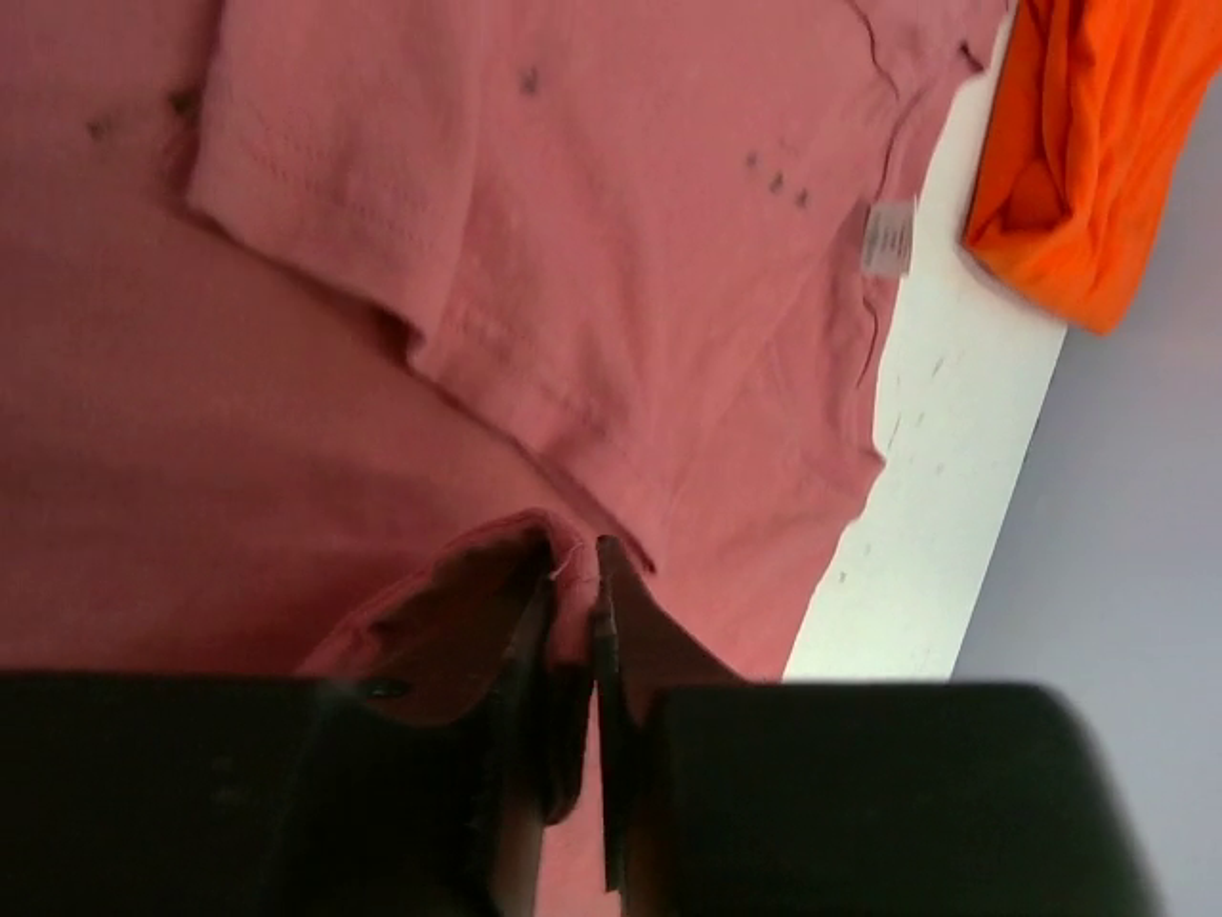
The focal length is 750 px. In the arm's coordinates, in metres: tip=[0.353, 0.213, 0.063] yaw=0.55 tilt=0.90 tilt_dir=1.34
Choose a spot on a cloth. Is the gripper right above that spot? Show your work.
Cloth: pixel (1100, 90)
Where the gripper would land: (465, 498)
Error right in the picture ≈ 0.291 m
Error up in the picture ≈ 0.122 m
Picture right, in the arm's axes = (cos(yaw), sin(yaw)) = (cos(0.55), sin(0.55)) = (0.853, 0.523)
Picture up, in the arm's axes = (-sin(yaw), cos(yaw)) = (-0.523, 0.853)
Move = error right * picture right + error up * picture up = 0.291 * (0.853, 0.523) + 0.122 * (-0.523, 0.853) = (0.184, 0.256) m
New position = tip + move = (0.353, 0.213) + (0.184, 0.256) = (0.537, 0.469) m
Length of the move = sqrt(0.184^2 + 0.256^2) = 0.315 m
Lined up (within 0.02 m)? 0.315 >= 0.02, so no
